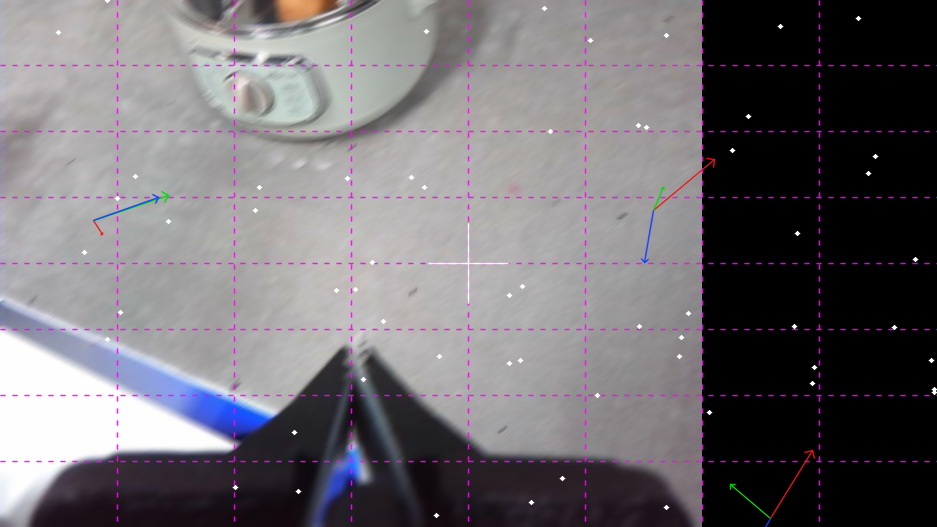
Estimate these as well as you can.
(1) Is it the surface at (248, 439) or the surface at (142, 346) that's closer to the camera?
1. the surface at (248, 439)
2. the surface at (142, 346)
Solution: 1
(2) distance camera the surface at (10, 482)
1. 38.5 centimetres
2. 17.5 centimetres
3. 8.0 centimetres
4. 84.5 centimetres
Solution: 1
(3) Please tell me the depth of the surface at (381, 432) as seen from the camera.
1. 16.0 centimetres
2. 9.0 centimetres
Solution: 2
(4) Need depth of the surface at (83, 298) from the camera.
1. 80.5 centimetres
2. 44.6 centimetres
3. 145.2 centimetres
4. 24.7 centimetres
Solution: 2
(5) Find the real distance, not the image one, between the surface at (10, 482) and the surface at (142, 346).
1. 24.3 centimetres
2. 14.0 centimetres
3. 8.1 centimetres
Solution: 2
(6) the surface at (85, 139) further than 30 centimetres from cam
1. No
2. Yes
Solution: 2
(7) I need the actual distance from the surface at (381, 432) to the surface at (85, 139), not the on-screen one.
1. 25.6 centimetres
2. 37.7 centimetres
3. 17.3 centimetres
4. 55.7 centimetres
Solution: 4
